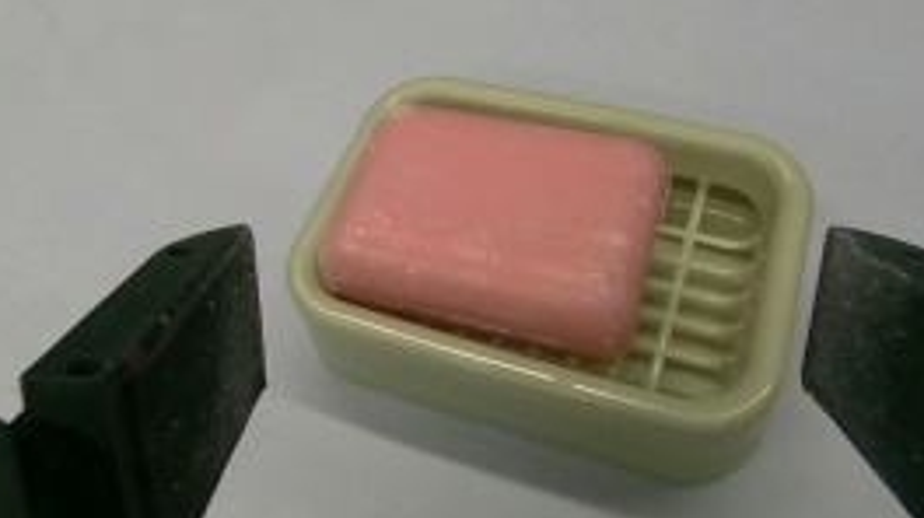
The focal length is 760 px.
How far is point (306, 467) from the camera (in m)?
0.20
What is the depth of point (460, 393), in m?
0.19
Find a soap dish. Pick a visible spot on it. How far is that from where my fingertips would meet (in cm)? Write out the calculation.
Where the fingertips would meet: at (531, 288), depth ≈ 11.2 cm
Soap dish: at (659, 411), depth ≈ 16.3 cm
Forward = object depth − fingertip depth = 16.3 − 11.2 = 5.1 cm
Right of the fingertips ≈ 3.1 cm
Down from the fingertips ≈ 2.9 cm
Distance = √(forward² + right² + down²) = √(5.1² + 3.1² + 2.9²) = 6.6 cm
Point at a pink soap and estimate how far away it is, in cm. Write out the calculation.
Position in the image: (495, 218)
Opposite edges: (344, 190), (649, 257)
Apparent span = √((649 − 344)² + (257 − 190)²) = 312 px
Real span ≈ 7.4 cm
Distance = focal length × real span / apparent span = 760 × 7.4 / 312 = 18.0 cm
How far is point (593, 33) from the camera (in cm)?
27.0
